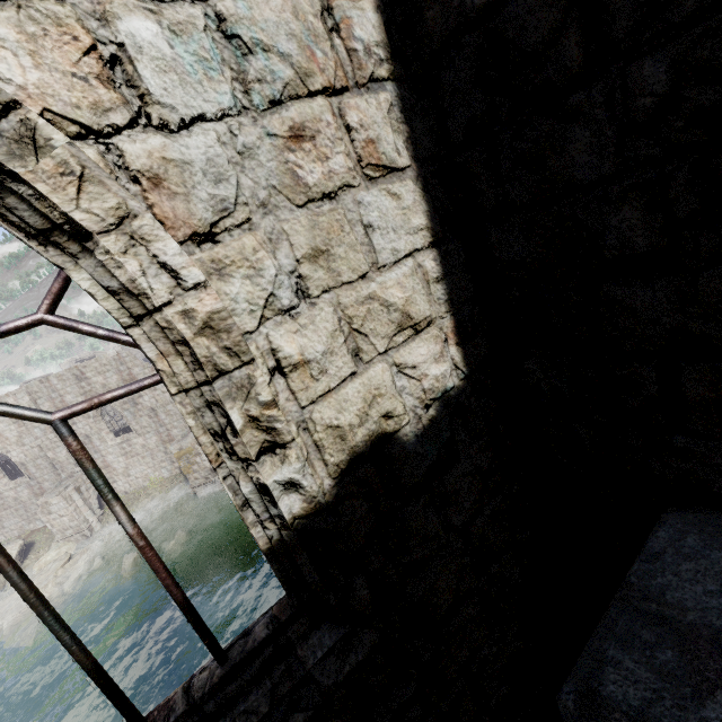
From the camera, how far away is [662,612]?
1.49 m

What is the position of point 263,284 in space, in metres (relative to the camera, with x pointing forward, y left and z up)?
(1.56, 0.42, 0.33)

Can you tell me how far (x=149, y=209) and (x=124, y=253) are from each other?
0.63 feet

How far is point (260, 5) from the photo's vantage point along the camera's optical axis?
151 cm

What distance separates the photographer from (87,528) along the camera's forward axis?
2386cm

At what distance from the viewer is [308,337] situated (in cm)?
167

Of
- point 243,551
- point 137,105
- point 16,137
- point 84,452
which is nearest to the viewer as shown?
point 16,137

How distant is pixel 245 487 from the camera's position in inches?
64.7

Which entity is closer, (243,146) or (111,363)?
(243,146)

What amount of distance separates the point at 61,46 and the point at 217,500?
24643 mm

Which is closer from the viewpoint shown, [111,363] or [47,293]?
[47,293]

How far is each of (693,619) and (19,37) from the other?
10.3 feet

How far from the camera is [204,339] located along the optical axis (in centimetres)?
142

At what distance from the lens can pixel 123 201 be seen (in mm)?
1224

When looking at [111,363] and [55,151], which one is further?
[111,363]

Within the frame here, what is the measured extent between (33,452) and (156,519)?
10.7 m

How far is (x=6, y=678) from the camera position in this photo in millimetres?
16875

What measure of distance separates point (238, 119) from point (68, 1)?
578 millimetres

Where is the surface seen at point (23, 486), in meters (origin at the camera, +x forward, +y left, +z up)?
(25.83, 24.17, -9.00)

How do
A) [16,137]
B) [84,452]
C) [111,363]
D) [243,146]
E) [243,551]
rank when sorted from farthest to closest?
[111,363] > [243,551] > [243,146] > [84,452] > [16,137]

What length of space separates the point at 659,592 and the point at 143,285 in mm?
2435

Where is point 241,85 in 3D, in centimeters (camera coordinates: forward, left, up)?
(149, 49, 113)

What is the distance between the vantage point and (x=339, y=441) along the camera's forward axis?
5.82 feet
